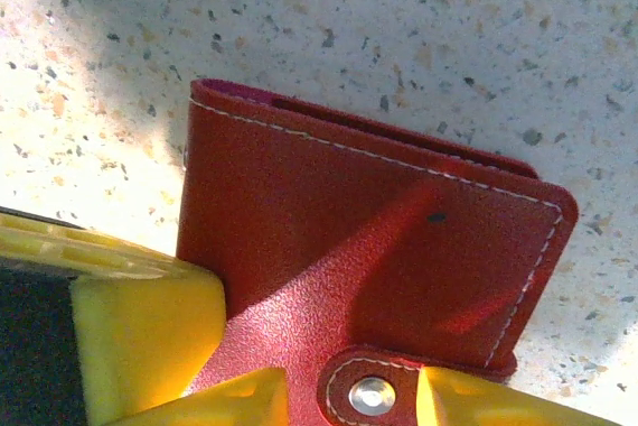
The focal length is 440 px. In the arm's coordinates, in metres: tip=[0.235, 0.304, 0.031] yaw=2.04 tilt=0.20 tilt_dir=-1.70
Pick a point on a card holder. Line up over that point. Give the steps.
Card holder: pixel (356, 232)
Going straight down, the gripper lands at: (352, 389)
Error right in the image ≈ 0.001 m
Error up in the image ≈ 0.034 m
Image right, in the arm's axes = (cos(yaw), sin(yaw)) = (cos(2.04), sin(2.04)) = (-0.452, 0.892)
Image up, in the arm's axes = (-sin(yaw), cos(yaw)) = (-0.892, -0.452)
Move = error right × image right + error up × image up = 0.001 × (-0.452, 0.892) + 0.034 × (-0.892, -0.452) = (-0.031, -0.014) m
New position = tip + move = (0.235, 0.304) + (-0.031, -0.014) = (0.204, 0.290) m
Length of the move = √((-0.031)² + (-0.014)²) = 0.034 m
Lined up to begin with (within 0.02 m)? 0.034 ≥ 0.02, so no
